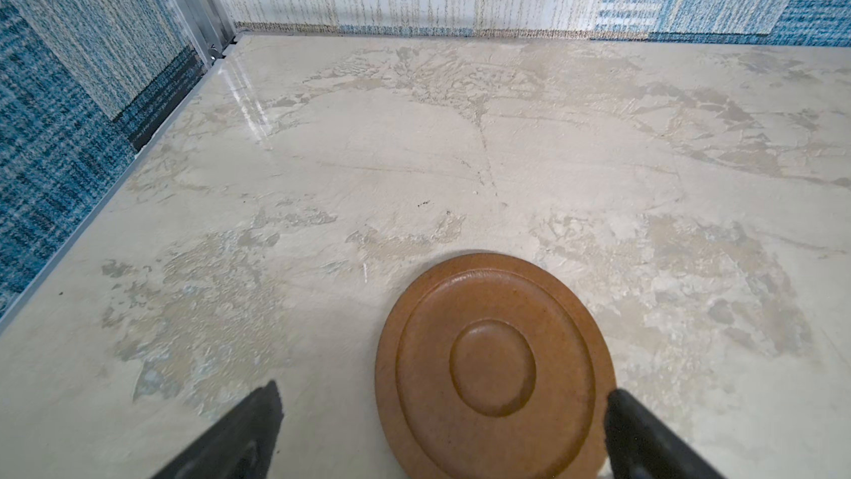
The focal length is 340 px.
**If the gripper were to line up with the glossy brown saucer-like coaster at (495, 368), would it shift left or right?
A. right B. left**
A

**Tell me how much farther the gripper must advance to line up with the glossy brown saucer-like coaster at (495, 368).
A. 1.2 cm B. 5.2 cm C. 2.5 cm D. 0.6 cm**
B

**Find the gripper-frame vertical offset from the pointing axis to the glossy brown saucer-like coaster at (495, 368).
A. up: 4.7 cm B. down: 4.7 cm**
B

